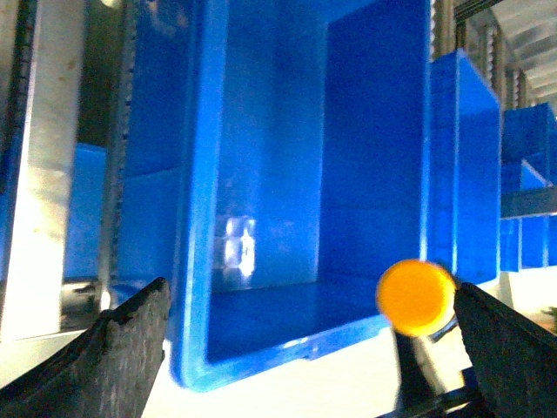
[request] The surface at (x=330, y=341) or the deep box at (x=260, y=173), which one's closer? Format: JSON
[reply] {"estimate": "surface at (x=330, y=341)"}
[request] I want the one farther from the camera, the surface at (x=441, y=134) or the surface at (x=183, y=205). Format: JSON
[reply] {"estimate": "surface at (x=441, y=134)"}
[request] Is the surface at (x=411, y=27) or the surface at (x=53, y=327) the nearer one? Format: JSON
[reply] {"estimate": "surface at (x=53, y=327)"}
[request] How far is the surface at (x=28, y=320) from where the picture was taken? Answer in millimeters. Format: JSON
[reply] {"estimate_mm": 253}
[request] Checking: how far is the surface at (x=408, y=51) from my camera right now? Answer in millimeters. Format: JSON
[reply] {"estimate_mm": 456}
